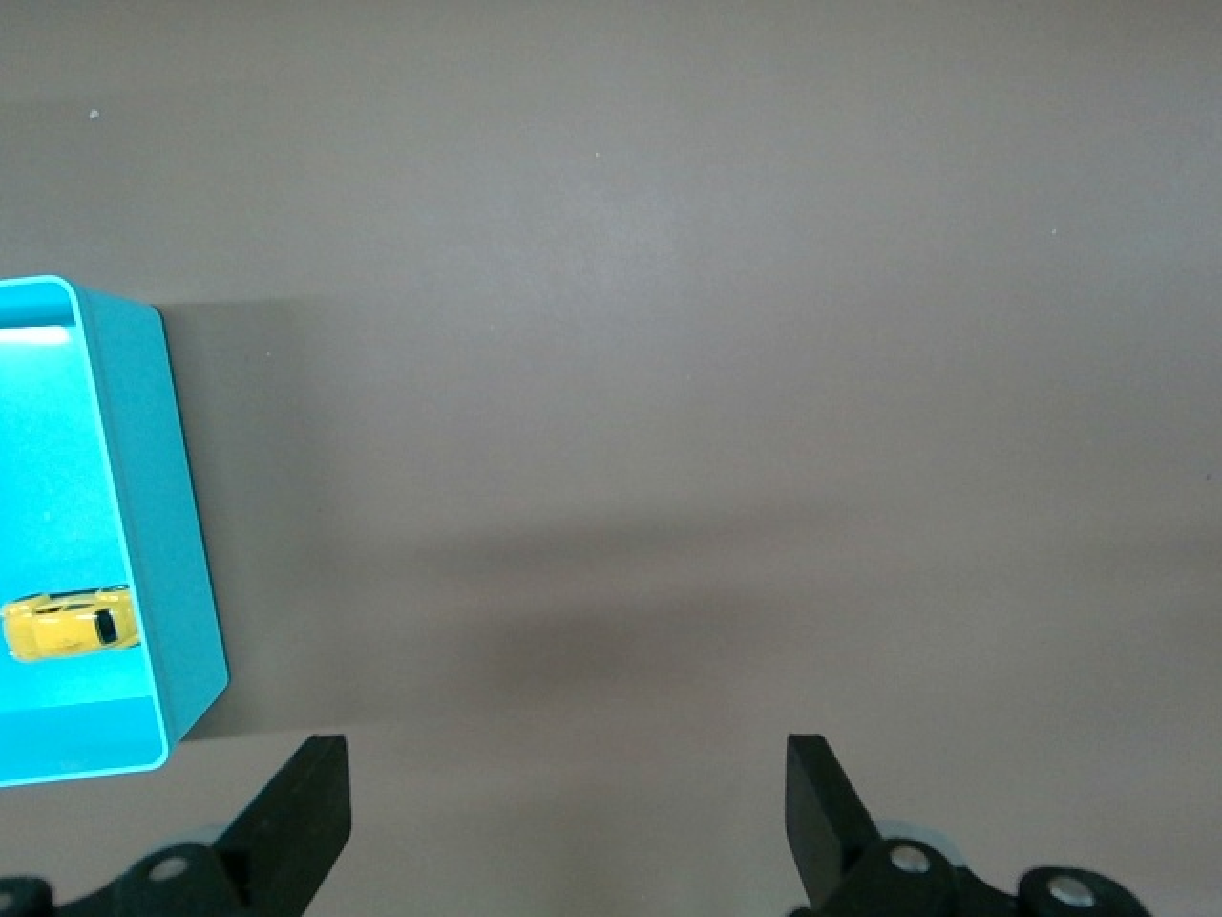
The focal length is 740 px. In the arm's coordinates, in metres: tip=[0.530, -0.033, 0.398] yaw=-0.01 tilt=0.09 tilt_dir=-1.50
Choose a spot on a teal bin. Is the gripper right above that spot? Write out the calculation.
Teal bin: pixel (111, 459)
Where the gripper would land: (599, 456)
Offset right in the picture ≈ -0.299 m
Offset up in the picture ≈ 0.021 m
Picture right, in the arm's axes = (cos(yaw), sin(yaw)) = (cos(-0.01), sin(-0.01)) = (1.000, -0.010)
Picture up, in the arm's axes = (-sin(yaw), cos(yaw)) = (0.010, 1.000)
Move = offset right * picture right + offset up * picture up = -0.299 * (1.000, -0.010) + 0.021 * (0.010, 1.000) = (-0.299, 0.024) m
Target = tip + move = (0.530, -0.033) + (-0.299, 0.024) = (0.231, -0.009) m
Length of the move = sqrt((-0.299)^2 + 0.024^2) = 0.300 m
Lined up (within 0.02 m)? 0.300 >= 0.02, so no
